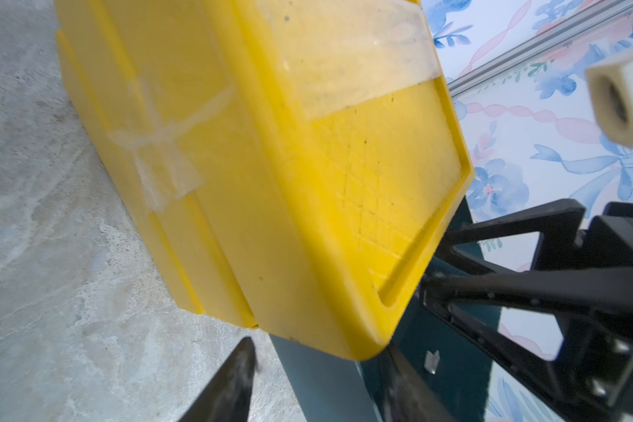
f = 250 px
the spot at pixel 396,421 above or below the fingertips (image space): Below.
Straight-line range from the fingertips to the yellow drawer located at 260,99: 8cm.
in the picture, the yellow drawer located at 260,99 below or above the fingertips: Above.
